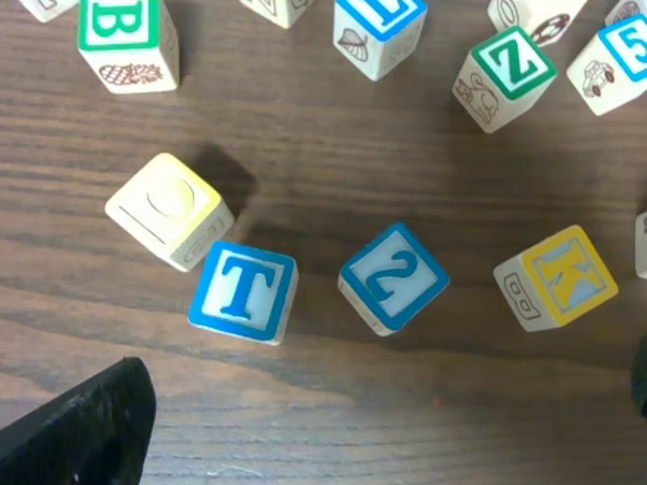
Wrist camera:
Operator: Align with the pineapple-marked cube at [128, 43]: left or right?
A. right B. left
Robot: B
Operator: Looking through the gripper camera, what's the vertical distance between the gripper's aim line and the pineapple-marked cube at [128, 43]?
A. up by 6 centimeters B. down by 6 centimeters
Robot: A
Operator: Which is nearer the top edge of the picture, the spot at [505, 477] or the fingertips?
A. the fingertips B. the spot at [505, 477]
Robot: A
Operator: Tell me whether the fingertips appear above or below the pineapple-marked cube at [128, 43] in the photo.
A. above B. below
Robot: B
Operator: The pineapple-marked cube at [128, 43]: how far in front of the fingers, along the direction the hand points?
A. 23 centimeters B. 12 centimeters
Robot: B
